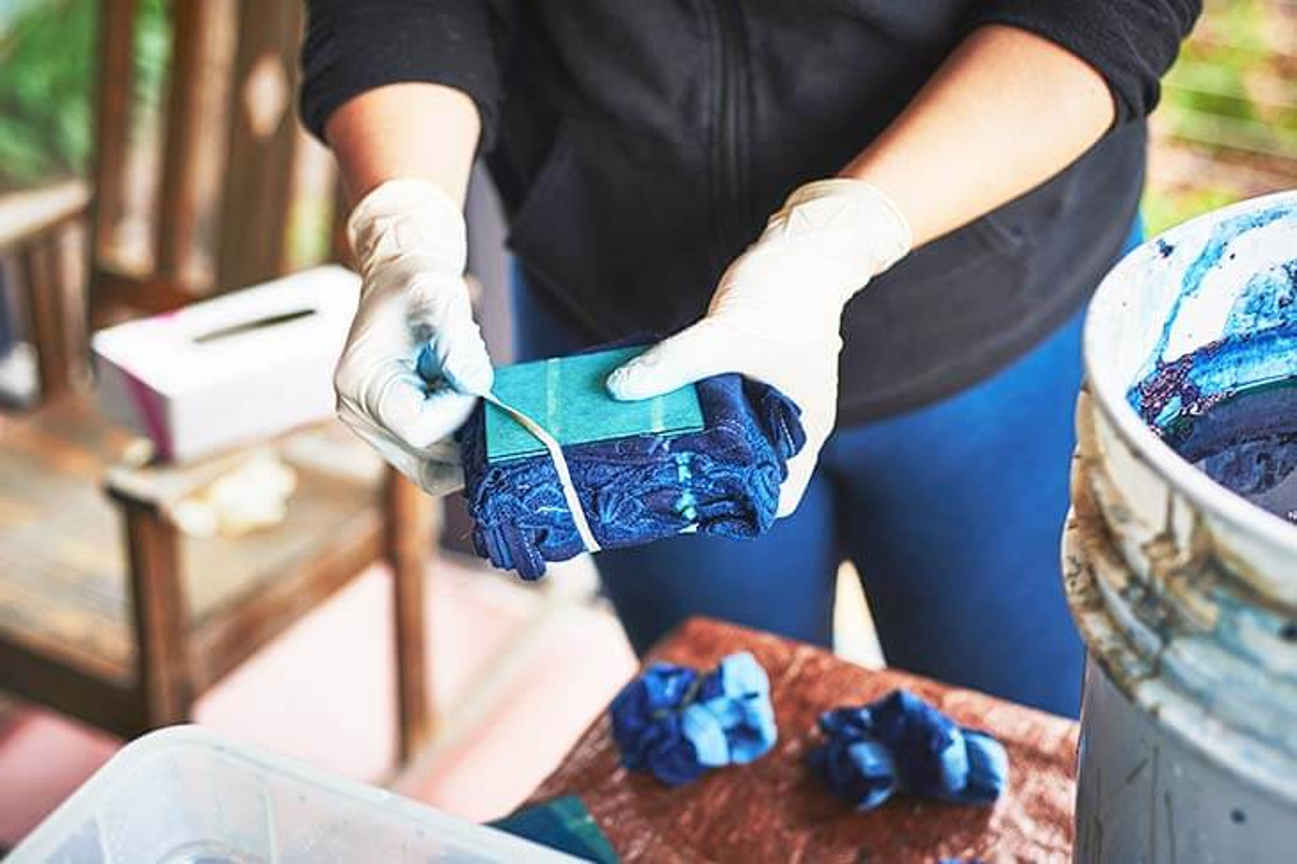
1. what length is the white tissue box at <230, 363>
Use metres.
0.225 m
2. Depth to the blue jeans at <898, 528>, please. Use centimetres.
160.5 cm
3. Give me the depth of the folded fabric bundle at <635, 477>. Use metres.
1.216 m
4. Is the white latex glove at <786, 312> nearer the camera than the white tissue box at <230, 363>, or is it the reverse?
the white latex glove
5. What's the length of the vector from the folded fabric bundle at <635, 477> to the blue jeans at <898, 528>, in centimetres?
43.1 cm
